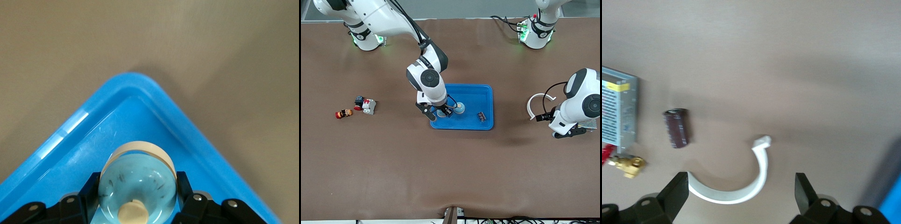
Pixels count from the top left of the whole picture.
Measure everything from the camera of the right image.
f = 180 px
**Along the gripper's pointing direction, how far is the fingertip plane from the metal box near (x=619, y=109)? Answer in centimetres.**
11.6 cm

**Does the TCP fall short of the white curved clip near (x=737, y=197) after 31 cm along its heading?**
no

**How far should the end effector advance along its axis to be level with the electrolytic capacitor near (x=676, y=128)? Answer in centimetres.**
12.8 cm

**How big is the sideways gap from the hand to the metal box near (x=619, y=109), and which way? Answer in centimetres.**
19.4 cm to the left

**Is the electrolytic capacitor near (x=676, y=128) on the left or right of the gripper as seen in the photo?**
left

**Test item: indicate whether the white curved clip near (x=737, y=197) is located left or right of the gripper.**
left

